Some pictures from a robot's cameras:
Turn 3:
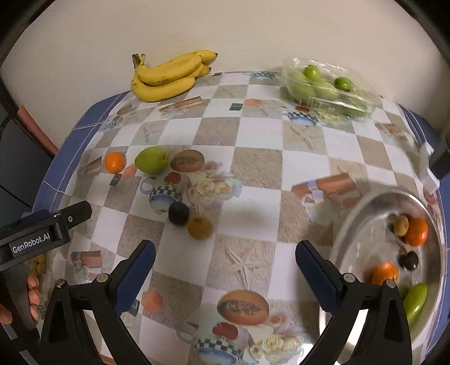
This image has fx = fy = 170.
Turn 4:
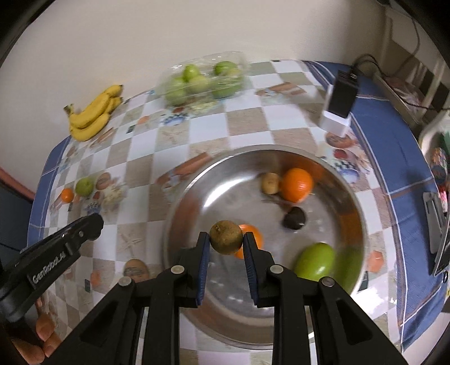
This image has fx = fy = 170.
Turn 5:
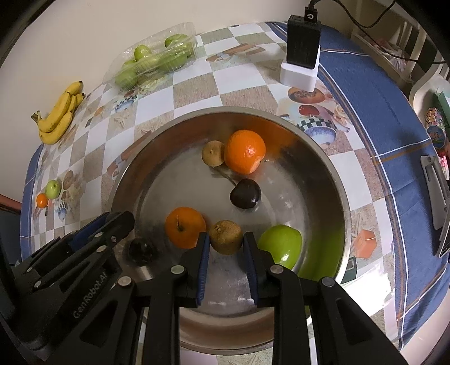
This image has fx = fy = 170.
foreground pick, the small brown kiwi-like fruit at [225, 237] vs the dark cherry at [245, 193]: The small brown kiwi-like fruit
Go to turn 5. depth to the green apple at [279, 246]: 11.8cm
